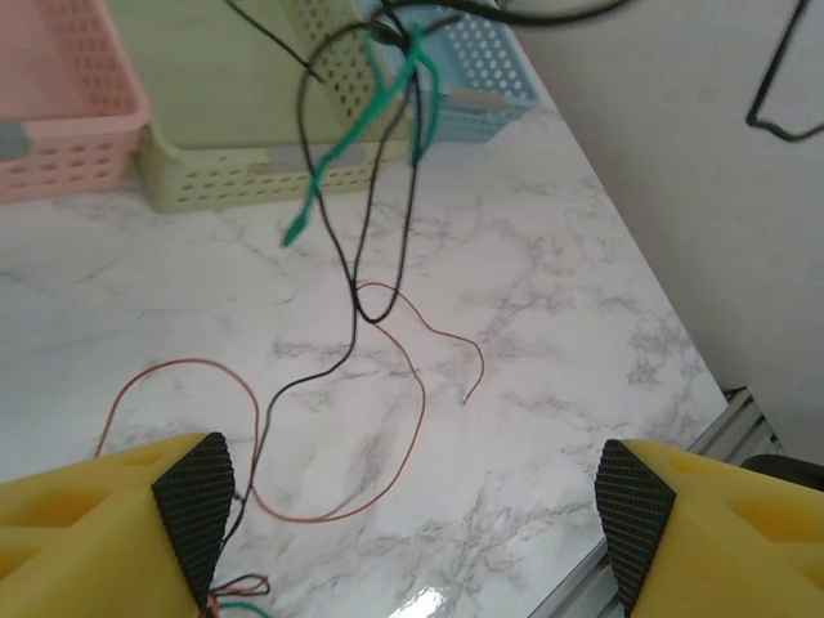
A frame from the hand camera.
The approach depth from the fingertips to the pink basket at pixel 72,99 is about 12.0 inches.
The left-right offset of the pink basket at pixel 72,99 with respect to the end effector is 9.7 inches left.
